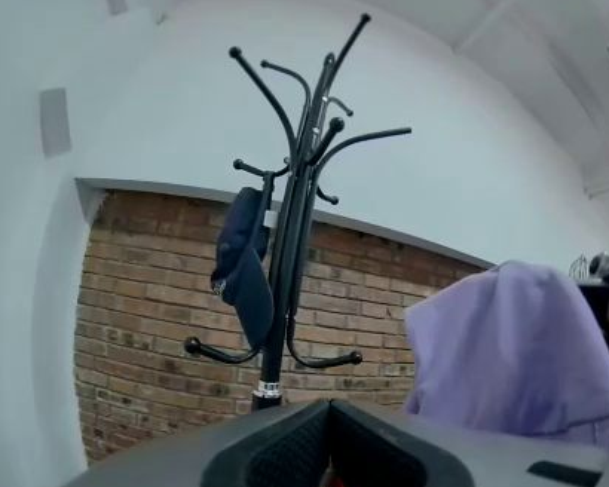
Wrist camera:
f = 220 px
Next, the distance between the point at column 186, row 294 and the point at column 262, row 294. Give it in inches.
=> ~21.4 inches
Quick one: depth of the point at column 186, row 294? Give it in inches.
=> ~28.0 inches
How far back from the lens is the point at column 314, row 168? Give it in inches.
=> ~16.2 inches
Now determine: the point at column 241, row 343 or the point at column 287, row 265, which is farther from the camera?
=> the point at column 241, row 343
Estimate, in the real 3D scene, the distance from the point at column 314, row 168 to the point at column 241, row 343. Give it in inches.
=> ~23.5 inches
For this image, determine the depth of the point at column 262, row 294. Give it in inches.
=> ~11.9 inches
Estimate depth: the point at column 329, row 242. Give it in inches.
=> ~33.3 inches
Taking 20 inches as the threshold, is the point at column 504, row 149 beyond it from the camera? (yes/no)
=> yes
